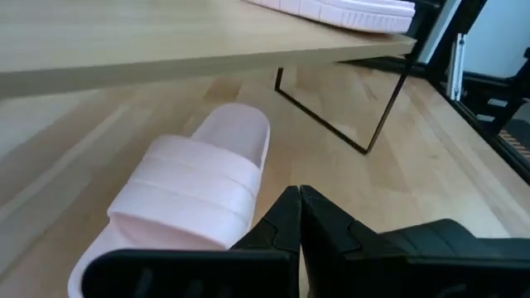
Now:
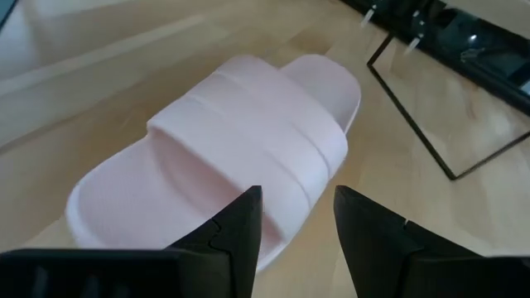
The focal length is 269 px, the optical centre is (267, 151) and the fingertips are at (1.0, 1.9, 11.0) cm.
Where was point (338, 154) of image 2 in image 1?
[253, 180]
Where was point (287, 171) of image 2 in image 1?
[219, 206]
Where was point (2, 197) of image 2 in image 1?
out of view
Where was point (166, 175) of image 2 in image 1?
[133, 241]
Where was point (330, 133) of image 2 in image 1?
[243, 168]
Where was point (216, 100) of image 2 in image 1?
[154, 177]
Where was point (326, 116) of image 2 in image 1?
[237, 157]
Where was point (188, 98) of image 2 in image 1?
[134, 183]
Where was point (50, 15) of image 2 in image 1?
out of view
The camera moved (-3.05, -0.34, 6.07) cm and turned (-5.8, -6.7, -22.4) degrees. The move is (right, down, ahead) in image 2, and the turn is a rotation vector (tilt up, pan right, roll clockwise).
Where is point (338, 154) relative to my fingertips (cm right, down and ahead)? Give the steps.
In image 1: (253, 180)
Lens distortion: small
Without the rotation = (253, 180) rotated by (5.8, 6.7, 22.4) degrees = (279, 152)
Parallax in x = 279 − 338 = -59 px
Pixels from centre = 279 − 267 = 12 px
Depth = (focal length × move right − pixels from centre × move ahead) ÷ parallax = (269 × (-3.05) − 12 × 6.07) ÷ (-59) = (-820.45 − 72.84) ÷ (-59) = -893.29 ÷ (-59) = 15.1 cm
Right of the camera = (x − centre x) × depth ÷ focal length = (338 − 267) × 15.1 ÷ 269 = 4.0 cm
Down from the camera = (y − centre y) × depth ÷ focal length = (154 − 151) × 15.1 ÷ 269 = 0.2 cm
Offset = (right, down, depth) − fingertips = (4.0, 0.2, 15.1) − (1.0, 1.9, 11.0) = (3.0, -1.7, 4.1) cm
Would closing now pinch that exact spot? no
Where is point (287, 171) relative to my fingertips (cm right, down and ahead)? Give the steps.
In image 1: (219, 206)
Lens distortion: small
Without the rotation = (219, 206) rotated by (5.8, 6.7, 22.4) degrees = (239, 162)
Parallax in x = 239 − 287 = -48 px
Pixels from centre = 239 − 267 = -28 px
Depth = (focal length × move right − pixels from centre × move ahead) ÷ parallax = (269 × (-3.05) − (-28) × 6.07) ÷ (-48) = (-820.45 − (-169.96)) ÷ (-48) = -650.49 ÷ (-48) = 13.6 cm
Right of the camera = (x − centre x) × depth ÷ focal length = (287 − 267) × 13.6 ÷ 269 = 1.0 cm
Down from the camera = (y − centre y) × depth ÷ focal length = (171 − 151) × 13.6 ÷ 269 = 1.0 cm
Offset = (right, down, depth) − fingertips = (1.0, 1.0, 13.6) − (1.0, 1.9, 11.0) = (0.0, -0.9, 2.6) cm
Would closing now pinch that exact spot? no
